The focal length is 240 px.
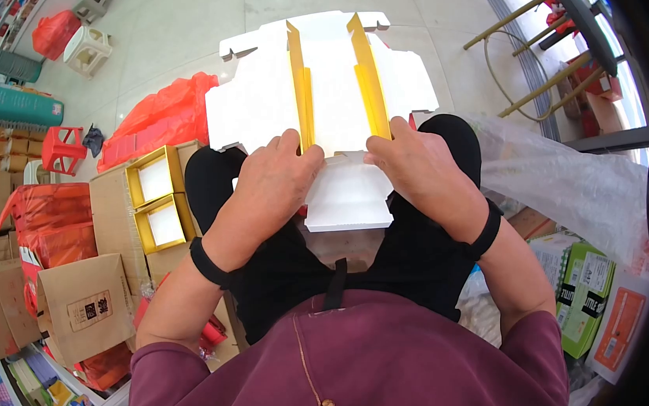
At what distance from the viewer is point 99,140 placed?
0.824m

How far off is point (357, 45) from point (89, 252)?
3.235 feet

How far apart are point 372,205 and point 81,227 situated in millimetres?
924

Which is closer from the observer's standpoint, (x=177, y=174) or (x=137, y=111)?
(x=177, y=174)

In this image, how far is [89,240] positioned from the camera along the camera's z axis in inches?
20.88

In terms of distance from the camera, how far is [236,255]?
240mm

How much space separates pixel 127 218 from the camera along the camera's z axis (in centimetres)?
56.1

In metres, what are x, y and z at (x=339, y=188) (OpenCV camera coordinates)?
(0.022, -0.022, 0.350)

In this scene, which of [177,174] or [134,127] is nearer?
[177,174]

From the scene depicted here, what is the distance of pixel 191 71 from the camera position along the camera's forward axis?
79.3 centimetres

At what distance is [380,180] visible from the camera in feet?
1.144

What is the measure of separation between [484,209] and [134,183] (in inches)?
30.36

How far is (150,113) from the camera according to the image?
0.735 meters

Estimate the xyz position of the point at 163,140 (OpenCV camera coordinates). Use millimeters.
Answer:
(-458, -185, 565)

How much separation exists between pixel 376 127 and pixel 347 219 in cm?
14.2

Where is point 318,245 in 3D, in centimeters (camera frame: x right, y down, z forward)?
(-1.8, 14.9, 83.9)

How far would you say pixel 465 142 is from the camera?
486 mm

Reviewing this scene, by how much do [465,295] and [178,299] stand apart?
65.9cm

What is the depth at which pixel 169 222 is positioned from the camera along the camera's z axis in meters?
0.561

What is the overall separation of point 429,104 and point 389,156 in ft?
0.575
